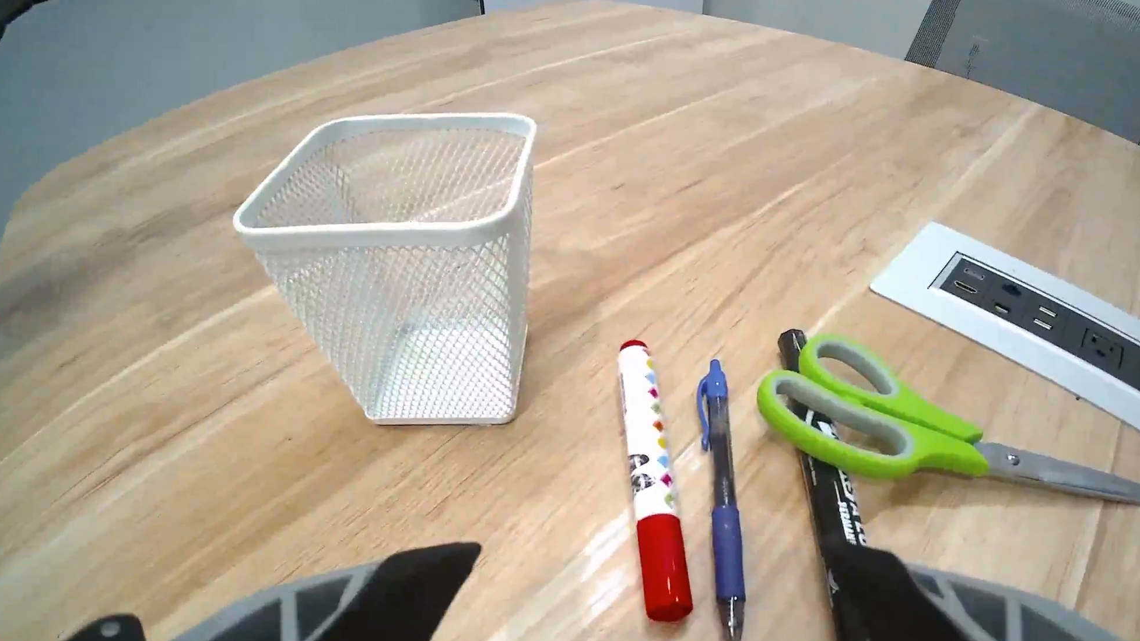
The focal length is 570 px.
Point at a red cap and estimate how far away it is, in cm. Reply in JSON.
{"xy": [659, 533], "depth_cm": 20.7}
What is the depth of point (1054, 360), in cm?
30.8
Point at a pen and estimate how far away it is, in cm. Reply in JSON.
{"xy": [711, 393], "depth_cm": 26.7}
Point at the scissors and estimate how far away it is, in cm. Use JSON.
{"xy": [923, 436], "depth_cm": 23.4}
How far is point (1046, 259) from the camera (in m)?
0.389
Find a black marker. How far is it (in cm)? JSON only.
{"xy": [830, 493], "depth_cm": 22.4}
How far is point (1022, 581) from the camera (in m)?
0.215
